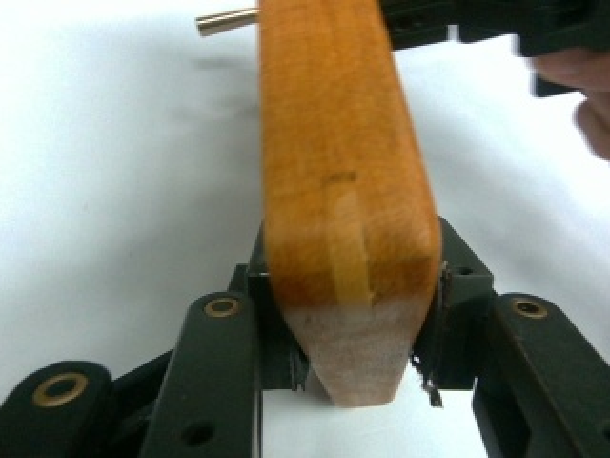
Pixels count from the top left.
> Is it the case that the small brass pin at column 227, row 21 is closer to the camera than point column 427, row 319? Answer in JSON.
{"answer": false}
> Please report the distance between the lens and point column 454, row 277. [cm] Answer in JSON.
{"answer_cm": 7.6}
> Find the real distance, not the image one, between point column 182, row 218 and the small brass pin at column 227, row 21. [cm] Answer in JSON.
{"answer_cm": 10.3}
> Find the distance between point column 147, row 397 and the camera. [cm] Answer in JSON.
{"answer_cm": 6.9}
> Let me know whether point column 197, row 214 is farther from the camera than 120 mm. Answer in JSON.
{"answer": true}
